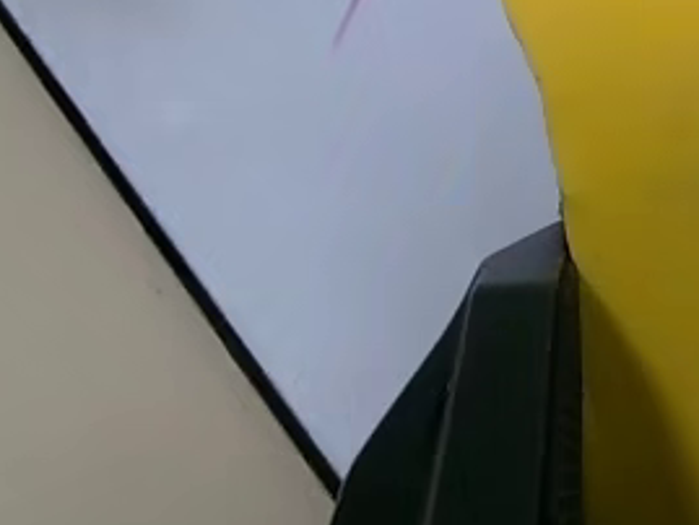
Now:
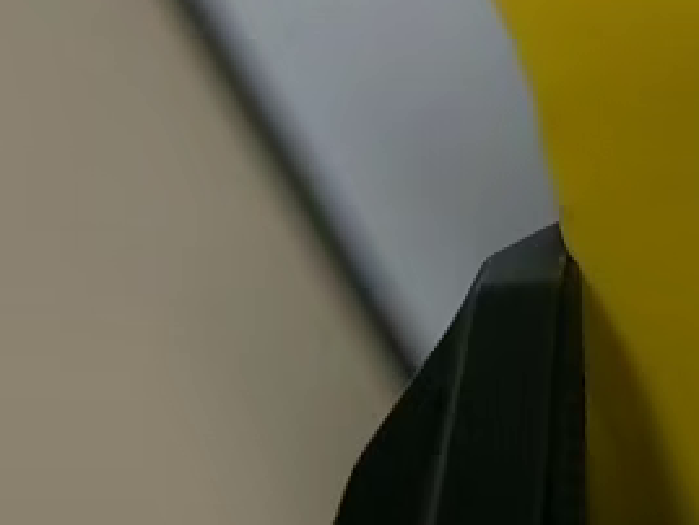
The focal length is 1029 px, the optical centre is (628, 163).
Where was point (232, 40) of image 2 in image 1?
[82, 100]
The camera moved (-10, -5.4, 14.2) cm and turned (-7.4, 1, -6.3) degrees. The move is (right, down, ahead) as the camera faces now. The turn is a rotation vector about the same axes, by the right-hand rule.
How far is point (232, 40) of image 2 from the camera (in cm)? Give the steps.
Match in image 1: (82, 100)
Lens distortion: small
Corrected for the turn = (82, 100) rotated by (7.4, -1, 6.3) degrees = (65, -99)
Shift in x = 65 − 232 = -167 px
Pixels from centre = 65 − 628 = -563 px
Depth = (focal length × move right − pixels from centre × move ahead) ÷ shift = (1029 × (-10) − (-563) × 14.2) ÷ (-167) = (-10290 − (-7994.6)) ÷ (-167) = -2295.4 ÷ (-167) = 13.7 cm
